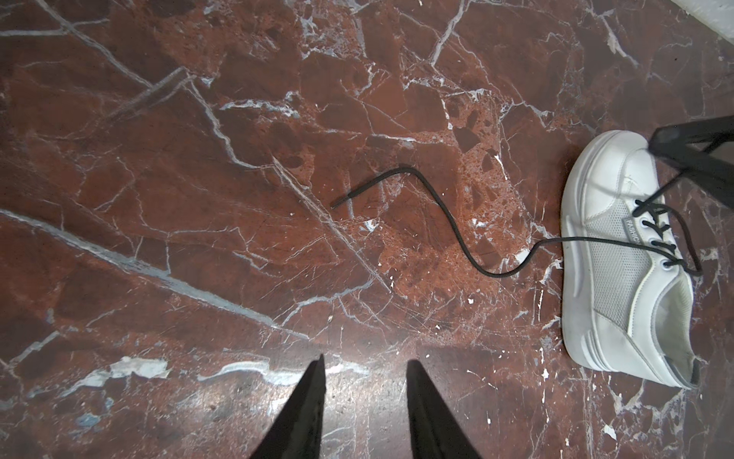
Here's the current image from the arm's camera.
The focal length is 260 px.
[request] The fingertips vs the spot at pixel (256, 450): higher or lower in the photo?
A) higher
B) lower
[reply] A)
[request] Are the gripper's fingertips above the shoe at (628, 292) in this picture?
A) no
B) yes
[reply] A)
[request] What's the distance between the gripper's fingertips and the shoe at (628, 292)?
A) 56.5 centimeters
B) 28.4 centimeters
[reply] B)
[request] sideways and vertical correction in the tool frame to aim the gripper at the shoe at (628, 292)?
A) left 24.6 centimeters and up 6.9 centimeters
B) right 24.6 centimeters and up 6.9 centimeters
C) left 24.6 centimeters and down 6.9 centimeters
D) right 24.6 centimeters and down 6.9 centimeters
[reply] D)
